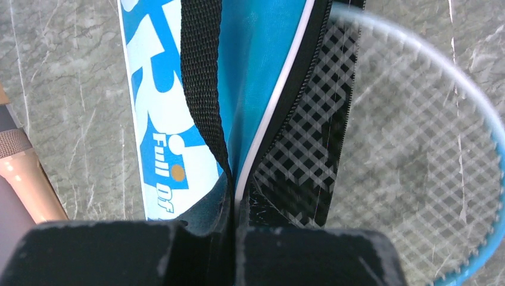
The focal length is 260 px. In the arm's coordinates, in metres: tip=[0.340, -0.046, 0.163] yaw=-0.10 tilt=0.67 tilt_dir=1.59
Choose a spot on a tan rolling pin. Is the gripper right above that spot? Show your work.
Tan rolling pin: pixel (30, 179)
Where the gripper would land: (258, 130)
Error right in the image: about -0.296 m
Error up in the image: about -0.071 m
Image right, in the arm's axes = (cos(yaw), sin(yaw)) = (cos(-0.10), sin(-0.10)) = (0.995, -0.100)
Image up, in the arm's axes = (-sin(yaw), cos(yaw)) = (0.100, 0.995)
Move = error right * image right + error up * image up = -0.296 * (0.995, -0.100) + (-0.071) * (0.100, 0.995) = (-0.302, -0.041) m
Goal = tip + move = (0.340, -0.046) + (-0.302, -0.041) = (0.038, -0.087) m
Length of the move = sqrt((-0.302)^2 + (-0.041)^2) = 0.305 m
Lined up (within 0.02 m)? 0.305 >= 0.02, so no
